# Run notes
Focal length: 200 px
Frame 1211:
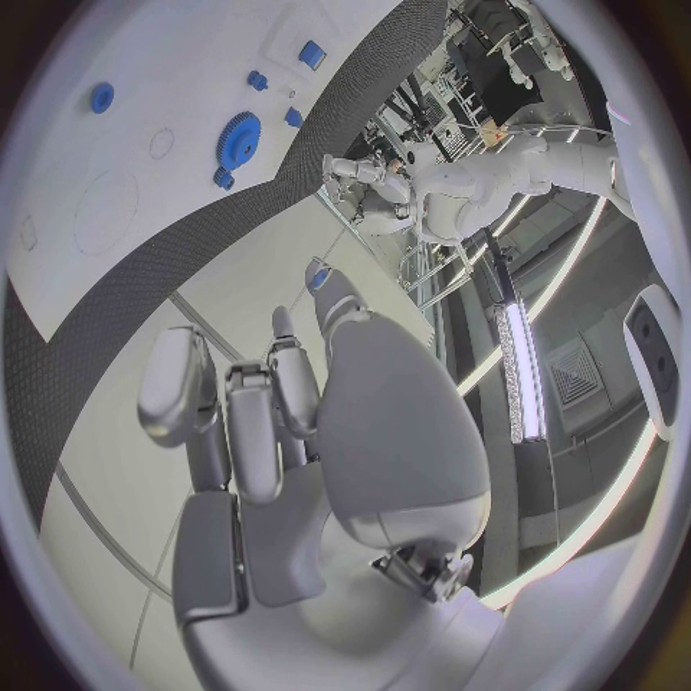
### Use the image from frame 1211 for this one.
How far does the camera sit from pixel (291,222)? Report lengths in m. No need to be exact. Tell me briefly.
1.0 m from the camera.

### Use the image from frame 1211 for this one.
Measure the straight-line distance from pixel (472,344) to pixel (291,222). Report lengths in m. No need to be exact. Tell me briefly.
Close to 2.5 m.

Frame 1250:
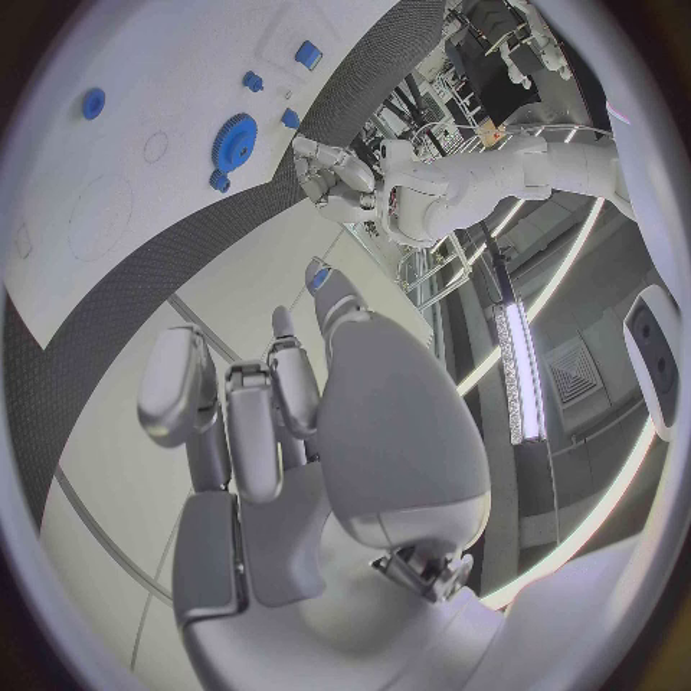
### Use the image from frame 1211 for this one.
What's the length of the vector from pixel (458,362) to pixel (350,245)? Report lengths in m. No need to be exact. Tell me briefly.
Around 2.1 m.

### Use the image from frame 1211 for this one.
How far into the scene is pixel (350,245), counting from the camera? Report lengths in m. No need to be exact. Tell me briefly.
Depth: 1.2 m.

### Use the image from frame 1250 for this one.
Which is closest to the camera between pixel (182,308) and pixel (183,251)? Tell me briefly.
Pixel (183,251) is nearer.

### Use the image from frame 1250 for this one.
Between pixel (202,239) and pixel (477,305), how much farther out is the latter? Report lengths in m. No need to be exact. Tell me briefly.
It's 2.2 m deeper.

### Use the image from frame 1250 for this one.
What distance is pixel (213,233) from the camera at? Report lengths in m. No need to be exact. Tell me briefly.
About 0.3 m.

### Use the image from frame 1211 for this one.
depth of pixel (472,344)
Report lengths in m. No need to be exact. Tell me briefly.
Close to 2.3 m.

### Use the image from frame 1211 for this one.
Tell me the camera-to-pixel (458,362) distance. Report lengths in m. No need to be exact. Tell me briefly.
Around 2.4 m.

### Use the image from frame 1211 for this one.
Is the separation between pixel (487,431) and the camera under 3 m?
Yes

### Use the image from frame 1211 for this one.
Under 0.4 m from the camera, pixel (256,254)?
No

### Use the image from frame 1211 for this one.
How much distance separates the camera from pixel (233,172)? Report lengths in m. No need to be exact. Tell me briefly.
Maybe 0.2 m.

